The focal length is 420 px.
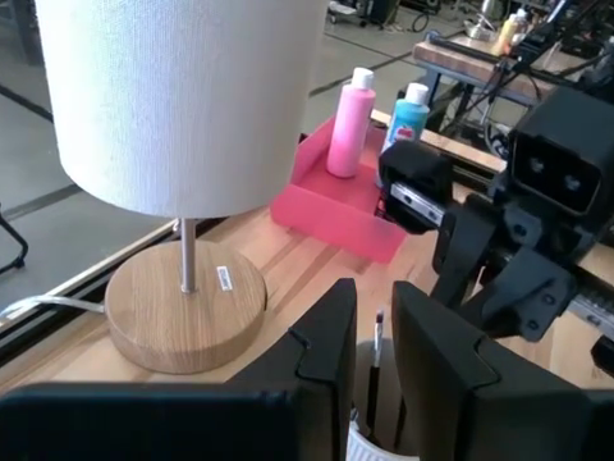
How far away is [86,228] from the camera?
72.74 inches

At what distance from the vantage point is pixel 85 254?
172.3 centimetres

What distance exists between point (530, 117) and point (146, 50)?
18.0cm

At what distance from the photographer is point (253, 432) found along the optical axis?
35mm

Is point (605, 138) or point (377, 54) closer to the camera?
point (605, 138)

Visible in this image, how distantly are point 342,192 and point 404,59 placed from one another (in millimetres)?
4666

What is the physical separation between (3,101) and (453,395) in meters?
3.296

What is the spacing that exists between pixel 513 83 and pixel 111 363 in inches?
66.47

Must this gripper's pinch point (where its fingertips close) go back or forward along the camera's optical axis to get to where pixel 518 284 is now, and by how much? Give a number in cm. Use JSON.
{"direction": "forward", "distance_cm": 8.2}

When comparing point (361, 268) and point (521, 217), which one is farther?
point (361, 268)

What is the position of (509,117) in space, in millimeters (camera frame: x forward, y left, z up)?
(2729, -1388, 775)

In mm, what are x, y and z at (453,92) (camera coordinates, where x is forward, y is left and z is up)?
(2434, -884, 829)

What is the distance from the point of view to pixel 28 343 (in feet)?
1.172

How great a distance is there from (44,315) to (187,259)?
0.130 metres

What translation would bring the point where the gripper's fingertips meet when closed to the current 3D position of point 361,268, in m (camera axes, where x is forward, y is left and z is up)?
(0.394, -0.049, -0.026)

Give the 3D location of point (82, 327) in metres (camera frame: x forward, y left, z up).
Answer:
(0.381, 0.199, -0.086)

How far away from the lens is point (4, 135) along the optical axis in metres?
2.365

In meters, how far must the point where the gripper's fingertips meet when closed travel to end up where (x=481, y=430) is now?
0.056

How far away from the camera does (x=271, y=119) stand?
0.244 meters

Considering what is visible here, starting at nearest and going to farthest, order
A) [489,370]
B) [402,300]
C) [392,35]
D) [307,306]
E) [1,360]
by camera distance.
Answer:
[489,370] < [402,300] < [1,360] < [307,306] < [392,35]

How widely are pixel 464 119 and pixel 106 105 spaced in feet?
9.346

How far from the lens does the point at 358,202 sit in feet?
2.013

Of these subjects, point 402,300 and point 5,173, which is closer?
point 402,300

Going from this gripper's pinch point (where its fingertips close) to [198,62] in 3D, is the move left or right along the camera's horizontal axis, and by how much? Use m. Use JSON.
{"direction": "left", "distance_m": 0.070}

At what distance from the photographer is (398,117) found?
583 mm

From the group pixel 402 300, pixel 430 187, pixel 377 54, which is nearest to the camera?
pixel 402 300

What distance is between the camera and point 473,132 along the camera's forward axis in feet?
8.483
